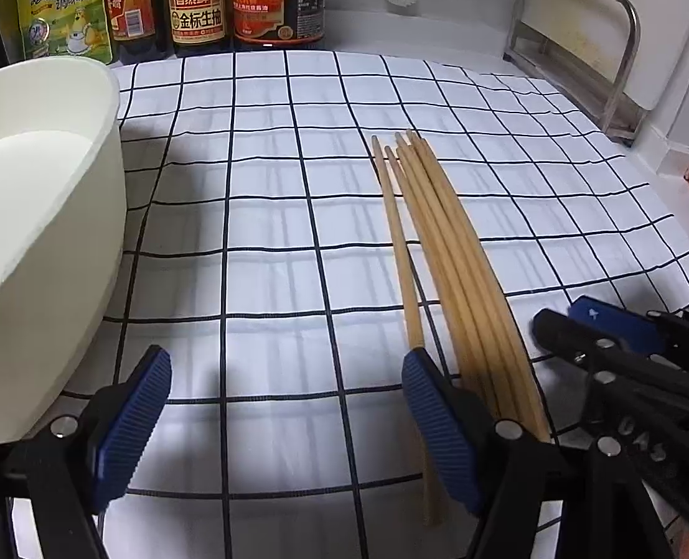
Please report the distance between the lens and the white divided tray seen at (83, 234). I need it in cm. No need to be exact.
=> Roughly 10 cm.
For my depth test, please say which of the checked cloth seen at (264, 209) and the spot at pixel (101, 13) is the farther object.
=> The spot at pixel (101, 13) lies farther out.
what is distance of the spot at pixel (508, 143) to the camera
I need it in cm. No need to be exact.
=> Somewhere near 29 cm.
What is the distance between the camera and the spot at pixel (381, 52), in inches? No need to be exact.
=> I'd say 16 in.
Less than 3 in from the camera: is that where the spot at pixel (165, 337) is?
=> No.
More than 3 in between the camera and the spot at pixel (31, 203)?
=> Yes.
